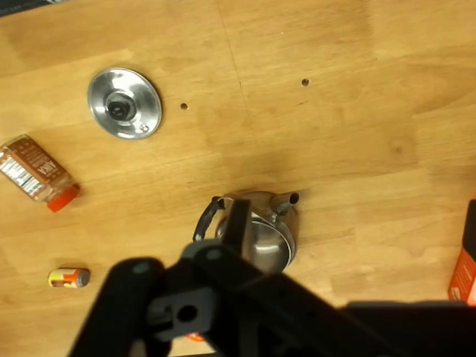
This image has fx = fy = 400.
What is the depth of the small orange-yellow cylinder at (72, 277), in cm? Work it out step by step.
True size ≈ 6.2 cm
Edge pixels: (48, 277), (89, 278)
Size in pixels = √((89 - 48)² + (278 - 277)²) = 41 px
Depth = focal length · true size / size in pixels = 400 · 6.2 / 41 = 60.5 cm
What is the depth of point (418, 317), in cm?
9.2
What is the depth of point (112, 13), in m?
0.470
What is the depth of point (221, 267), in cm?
10.8
